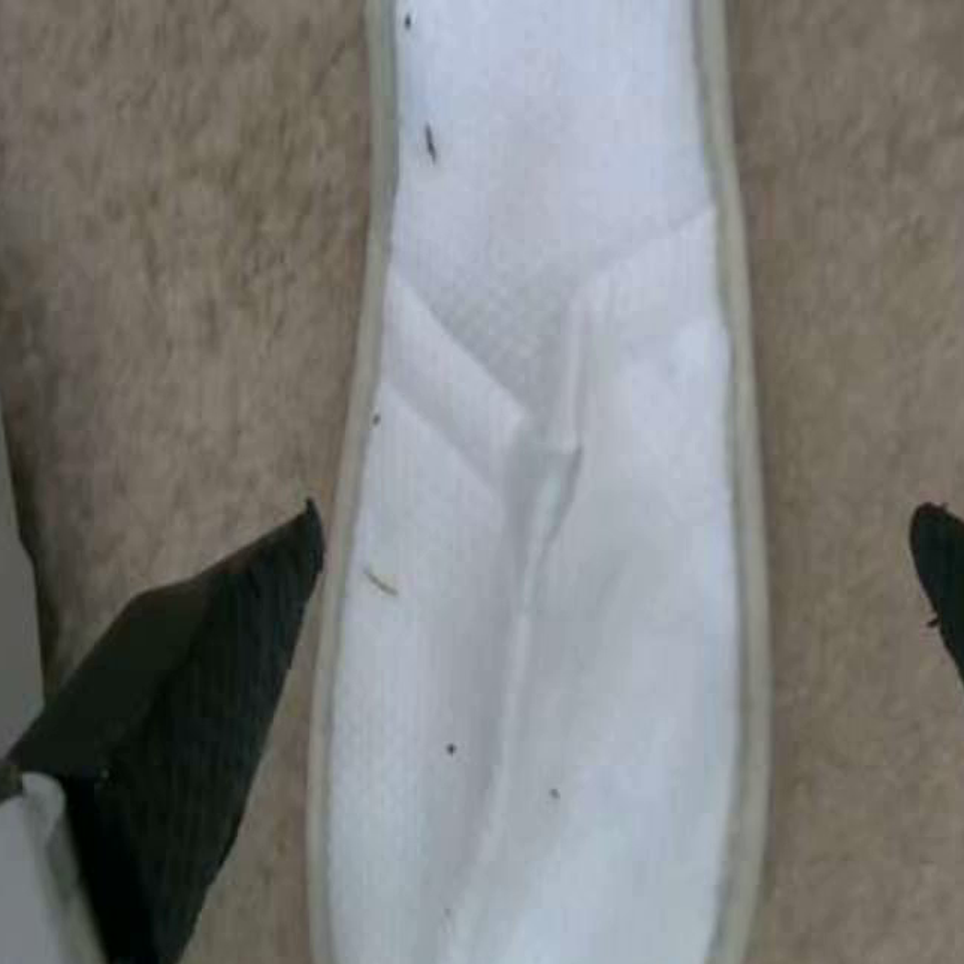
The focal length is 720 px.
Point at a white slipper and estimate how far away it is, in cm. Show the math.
Position in the image: (543, 704)
Opposite edges: (335, 503), (761, 503)
Size in the image = 761 - 335 = 426 px
Actual size ~ 11.3 cm
Distance from the camera = focal length * actual size / size in the image = 720 * 11.3 / 426 = 19.1 cm
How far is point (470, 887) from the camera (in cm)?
18.5
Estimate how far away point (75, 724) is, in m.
0.08
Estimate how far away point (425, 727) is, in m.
0.19
